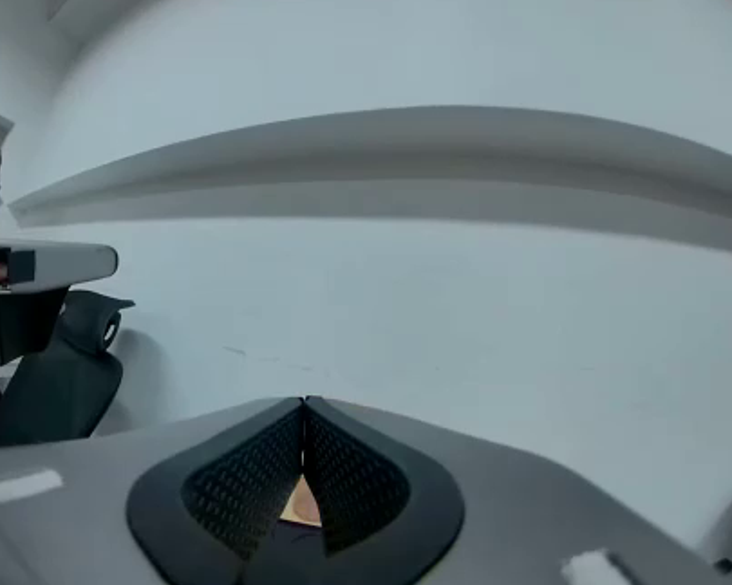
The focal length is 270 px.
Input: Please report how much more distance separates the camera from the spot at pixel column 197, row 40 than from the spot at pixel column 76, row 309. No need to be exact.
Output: About 4 inches.
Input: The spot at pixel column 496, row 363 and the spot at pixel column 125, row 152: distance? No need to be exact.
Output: Somewhere around 45 inches.
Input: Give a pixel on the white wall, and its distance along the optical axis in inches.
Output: column 450, row 33, 18 inches
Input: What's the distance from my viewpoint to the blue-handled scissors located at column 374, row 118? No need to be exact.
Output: No blue-handled scissors in view, so I can't say.
